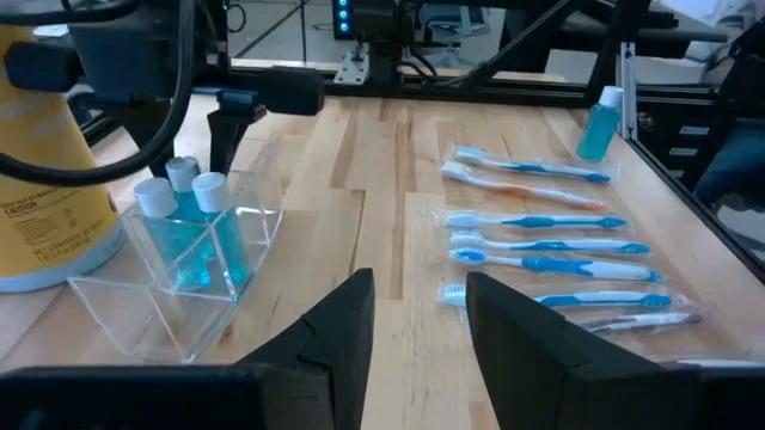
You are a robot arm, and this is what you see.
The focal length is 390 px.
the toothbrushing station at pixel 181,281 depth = 0.306 metres
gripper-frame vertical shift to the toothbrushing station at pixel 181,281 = Down by 0.096 metres
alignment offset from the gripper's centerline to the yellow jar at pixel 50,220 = Left by 0.263 metres, down by 0.044 metres
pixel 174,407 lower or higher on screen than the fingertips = Lower
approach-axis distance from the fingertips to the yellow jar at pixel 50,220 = 0.173 metres
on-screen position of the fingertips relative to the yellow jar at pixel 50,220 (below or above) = Below
